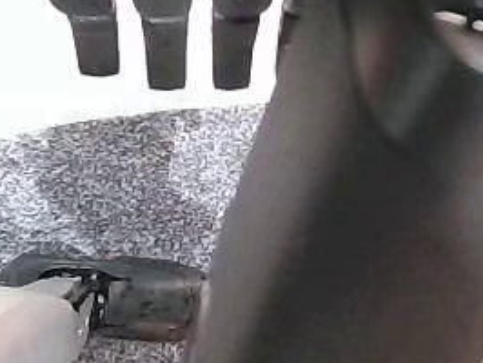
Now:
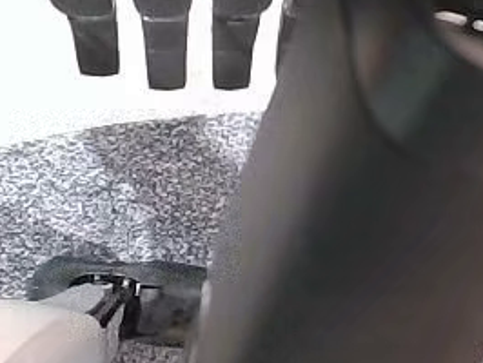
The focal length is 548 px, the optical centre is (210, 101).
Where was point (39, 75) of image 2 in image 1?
[2, 75]
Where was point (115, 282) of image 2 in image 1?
[83, 275]
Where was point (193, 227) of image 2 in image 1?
[159, 220]
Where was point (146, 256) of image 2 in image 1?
[113, 250]
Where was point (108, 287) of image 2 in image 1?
[76, 280]
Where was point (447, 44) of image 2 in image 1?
on the gripper
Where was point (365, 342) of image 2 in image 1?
on the gripper
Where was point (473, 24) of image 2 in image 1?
on the gripper
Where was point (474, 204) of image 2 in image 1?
on the gripper
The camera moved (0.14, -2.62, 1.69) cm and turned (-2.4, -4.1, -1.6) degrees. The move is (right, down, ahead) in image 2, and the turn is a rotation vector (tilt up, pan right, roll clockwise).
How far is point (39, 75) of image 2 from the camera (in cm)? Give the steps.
Same point in image 1: (2, 75)
Lens distortion: small
Corrected for the turn = (2, 75) rotated by (2.4, 4.1, 1.6) degrees = (46, 48)
Shift in y = 48 − 75 = -27 px
Pixels from centre = 48 − 101 = -53 px
Depth = (focal length × move down − pixels from centre × move ahead) / shift = (548 × (-2.62) − (-53) × 1.69) / (-27) = (-1435.76 − (-89.57)) / (-27) = -1346.19 / (-27) = 49.9 cm
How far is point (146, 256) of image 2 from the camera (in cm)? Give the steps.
Same point in image 1: (113, 250)
Lens distortion: small
Corrected for the turn = (113, 250) rotated by (2.4, 4.1, 1.6) degrees = (150, 222)
Shift in y = 222 − 256 = -34 px
Pixels from centre = 222 − 101 = 121 px
Depth = (focal length × move down − pixels from centre × move ahead) / shift = (548 × (-2.62) − 121 × 1.69) / (-34) = (-1435.76 − 204.49) / (-34) = -1640.25 / (-34) = 48.2 cm
